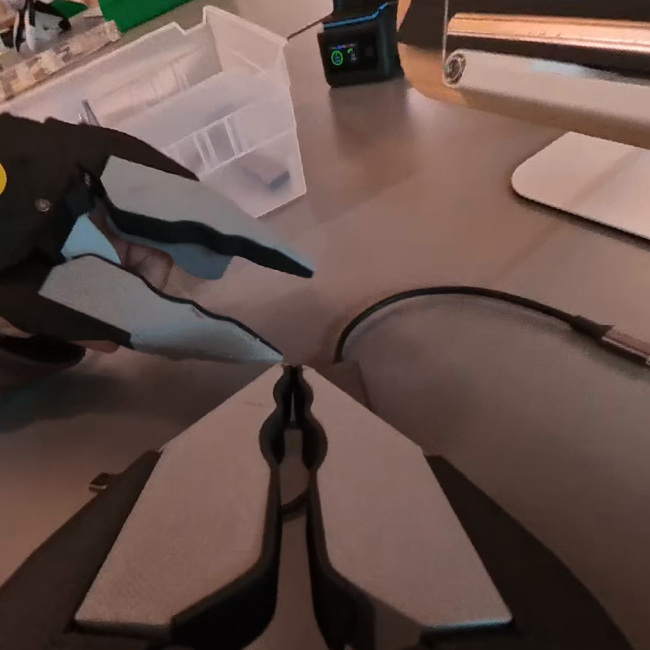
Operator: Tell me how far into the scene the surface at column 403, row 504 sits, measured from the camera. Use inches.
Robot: 3.1
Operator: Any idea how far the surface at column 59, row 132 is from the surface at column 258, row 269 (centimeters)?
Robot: 15.4
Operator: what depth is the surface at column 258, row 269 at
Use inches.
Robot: 13.5
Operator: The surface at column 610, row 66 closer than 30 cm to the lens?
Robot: yes
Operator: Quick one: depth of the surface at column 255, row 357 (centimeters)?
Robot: 19.9
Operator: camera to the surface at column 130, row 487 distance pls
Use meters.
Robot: 0.080
